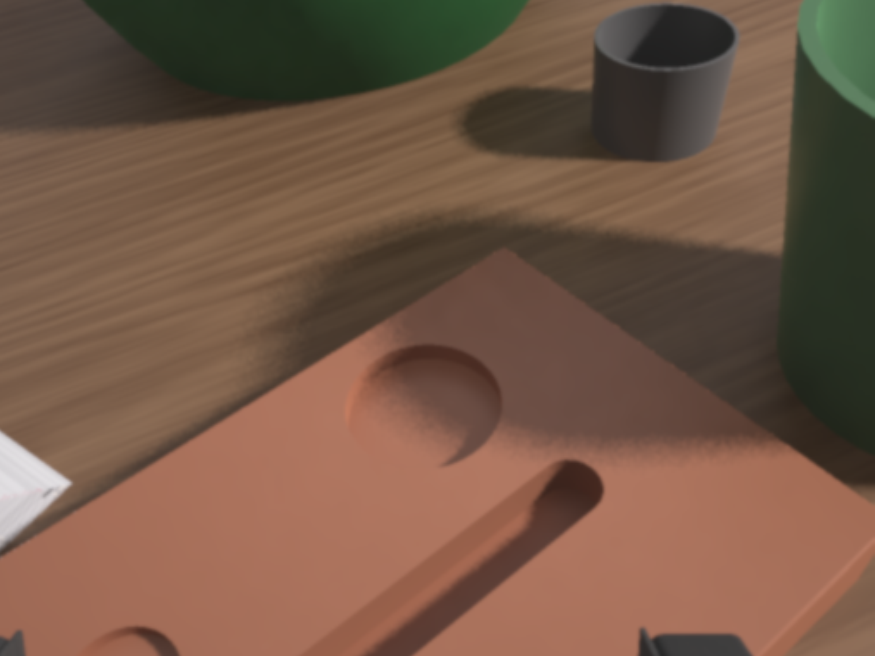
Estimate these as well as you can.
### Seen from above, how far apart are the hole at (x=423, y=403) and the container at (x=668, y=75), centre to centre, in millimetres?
144

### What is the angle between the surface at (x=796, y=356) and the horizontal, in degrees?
80

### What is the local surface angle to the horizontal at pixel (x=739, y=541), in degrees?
0

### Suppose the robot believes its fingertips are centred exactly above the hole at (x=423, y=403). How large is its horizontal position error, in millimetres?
64

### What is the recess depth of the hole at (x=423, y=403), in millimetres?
5

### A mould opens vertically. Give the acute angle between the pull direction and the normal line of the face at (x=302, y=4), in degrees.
71

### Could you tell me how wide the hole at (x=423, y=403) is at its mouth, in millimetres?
32

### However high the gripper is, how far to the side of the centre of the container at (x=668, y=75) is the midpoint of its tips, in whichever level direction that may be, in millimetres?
205

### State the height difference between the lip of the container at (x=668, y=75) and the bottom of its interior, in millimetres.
25

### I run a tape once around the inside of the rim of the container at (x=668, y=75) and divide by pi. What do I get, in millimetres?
38

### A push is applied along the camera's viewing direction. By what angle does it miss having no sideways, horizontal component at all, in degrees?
43

